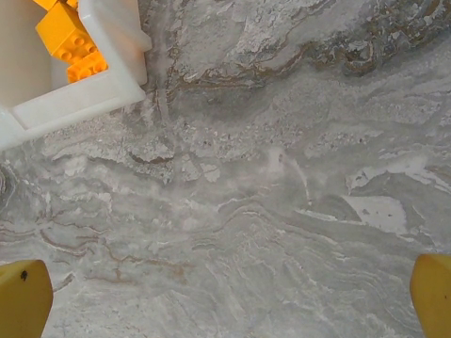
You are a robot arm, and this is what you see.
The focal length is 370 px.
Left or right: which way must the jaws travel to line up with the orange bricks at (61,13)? left
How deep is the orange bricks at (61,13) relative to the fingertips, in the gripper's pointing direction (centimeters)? 24.6 cm
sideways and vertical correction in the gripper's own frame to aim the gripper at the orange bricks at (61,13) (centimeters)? left 13.6 cm, up 3.5 cm
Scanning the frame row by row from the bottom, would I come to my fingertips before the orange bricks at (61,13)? yes
